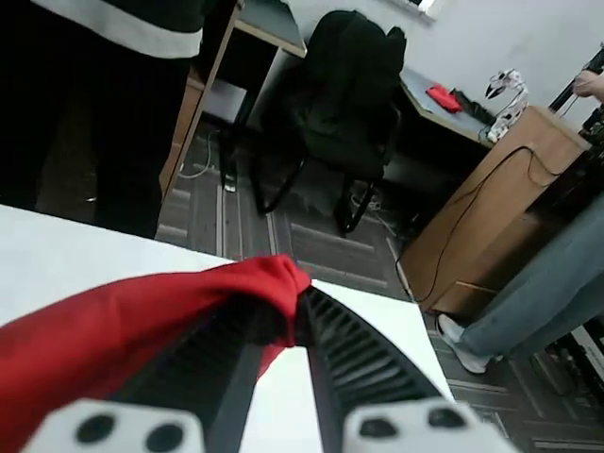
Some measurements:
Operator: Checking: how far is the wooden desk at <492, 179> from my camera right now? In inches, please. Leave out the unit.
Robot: 70.8
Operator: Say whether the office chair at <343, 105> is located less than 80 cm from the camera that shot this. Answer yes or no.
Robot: No.
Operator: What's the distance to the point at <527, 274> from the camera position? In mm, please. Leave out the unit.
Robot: 1666
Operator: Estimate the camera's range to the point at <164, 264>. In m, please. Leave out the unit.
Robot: 0.519
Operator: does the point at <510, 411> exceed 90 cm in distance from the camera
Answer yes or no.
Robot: Yes.
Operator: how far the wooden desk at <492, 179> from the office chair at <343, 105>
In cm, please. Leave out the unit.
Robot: 71.2
